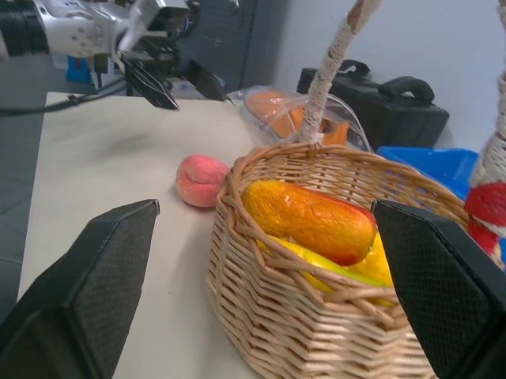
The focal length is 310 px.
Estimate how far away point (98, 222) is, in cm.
7.3
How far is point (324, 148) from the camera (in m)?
0.311
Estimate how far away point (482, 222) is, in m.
0.145
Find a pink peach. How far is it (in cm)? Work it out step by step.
Position in the image: (201, 173)
Endpoints: (190, 204), (207, 156)
Span in the image = √((207 - 190)² + (204 - 156)²) = 51 px
Physical span ≈ 5.7 cm
Depth = focal length · physical span / span in the image = 310 · 5.7 / 51 = 34.6 cm
